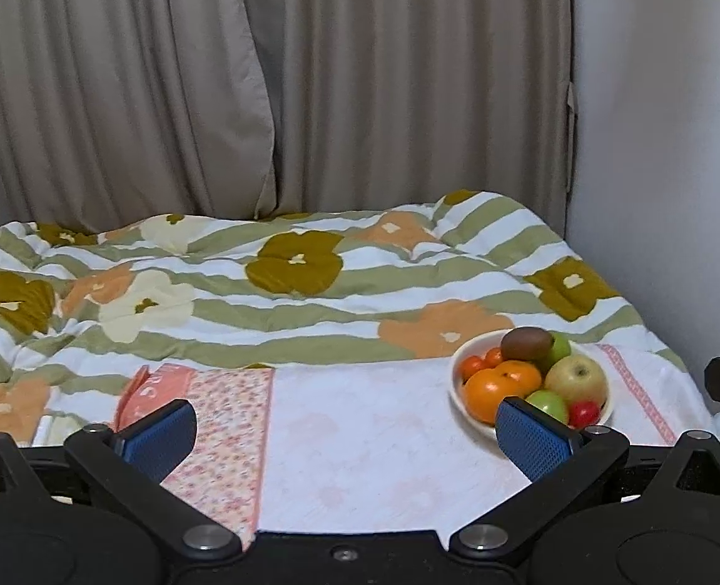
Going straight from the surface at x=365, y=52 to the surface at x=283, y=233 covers 0.63 m.
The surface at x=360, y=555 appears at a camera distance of 0.06 m.
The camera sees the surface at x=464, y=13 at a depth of 1.26 m.
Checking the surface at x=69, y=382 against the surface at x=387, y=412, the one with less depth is the surface at x=387, y=412.
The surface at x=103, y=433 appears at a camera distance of 0.09 m.
